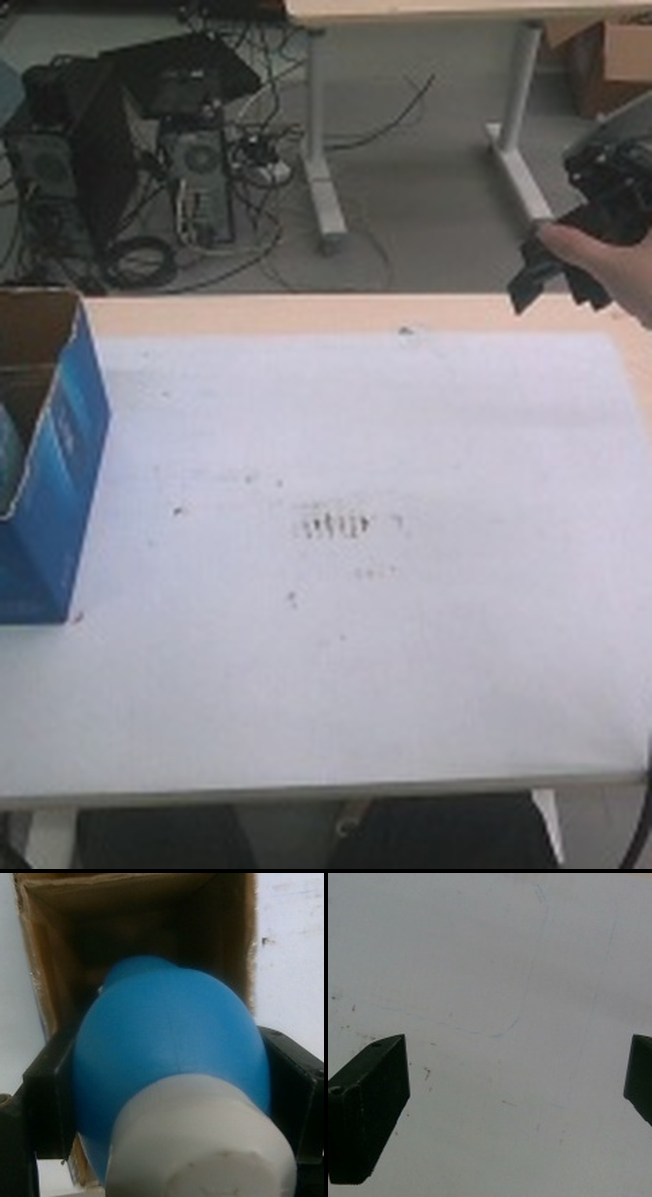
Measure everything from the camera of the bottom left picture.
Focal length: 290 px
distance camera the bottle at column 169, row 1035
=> 72 mm
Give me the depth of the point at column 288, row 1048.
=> 90 mm
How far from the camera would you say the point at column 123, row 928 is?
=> 276 mm
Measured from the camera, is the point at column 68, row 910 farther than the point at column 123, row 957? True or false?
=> false
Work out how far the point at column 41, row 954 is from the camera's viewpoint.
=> 123 mm
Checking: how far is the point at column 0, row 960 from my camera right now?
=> 270 mm
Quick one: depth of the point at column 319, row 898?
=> 295 mm
